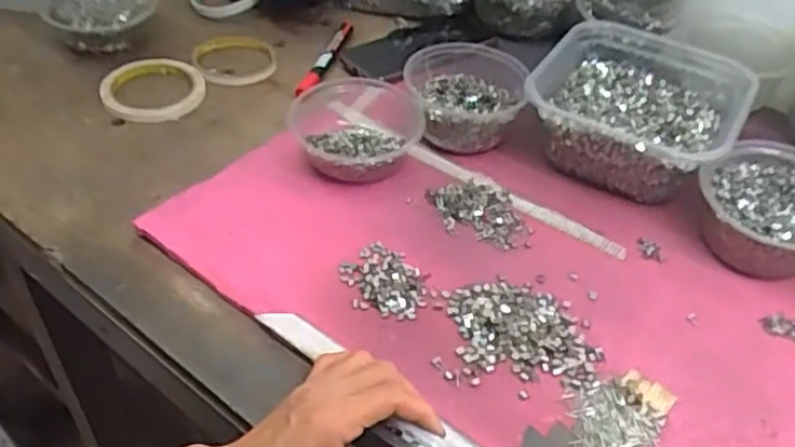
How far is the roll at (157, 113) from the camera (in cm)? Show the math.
Opposite edges: (98, 90), (206, 90)
Real size ≈ 10.6 cm
Size in the image = 206 - 98 = 108 px
Focal length ≈ 730 px
Depth = focal length × real size / size in the image = 730 × 10.6 / 108 = 71.6 cm
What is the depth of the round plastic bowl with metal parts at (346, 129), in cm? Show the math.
Opposite edges: (287, 124), (425, 124)
Real size ≈ 12.3 cm
Size in the image = 425 - 287 = 138 px
Depth = focal length × real size / size in the image = 730 × 12.3 / 138 = 65.1 cm
